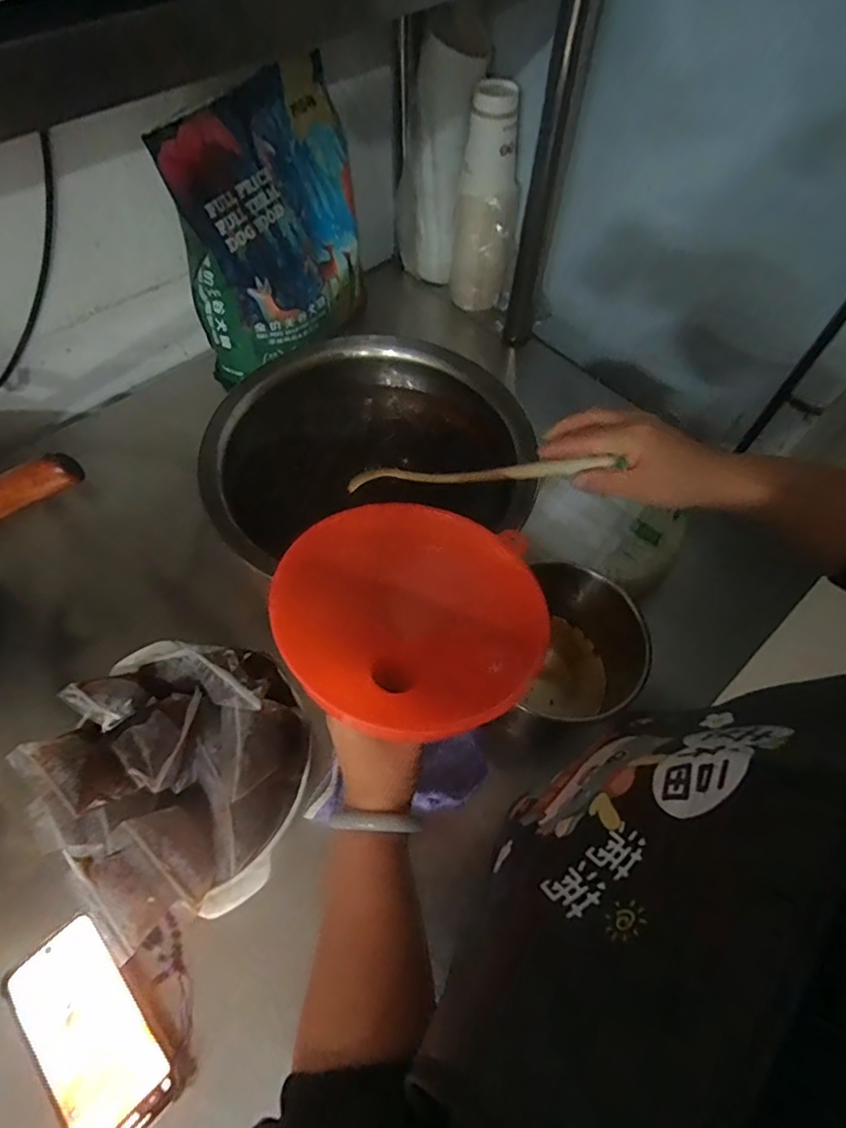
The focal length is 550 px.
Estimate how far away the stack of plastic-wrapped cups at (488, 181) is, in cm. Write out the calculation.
Edge pixels: (497, 78), (478, 312)
Physical size across the line of sight ≈ 32.5 cm
Size in pixels = √((497 - 478)² + (312 - 78)²) = 235 px
Distance from the camera = focal length · physical size / size in pixels = 550 · 32.5 / 235 = 76.1 cm
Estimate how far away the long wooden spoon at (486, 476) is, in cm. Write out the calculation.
Edge pixels: (350, 482), (624, 462)
Physical size across the line of sight ≈ 25.2 cm
Size in pixels = √((624 - 350)² + (482 - 462)²) = 275 px
Distance from the camera = focal length · physical size / size in pixels = 550 · 25.2 / 275 = 50.4 cm
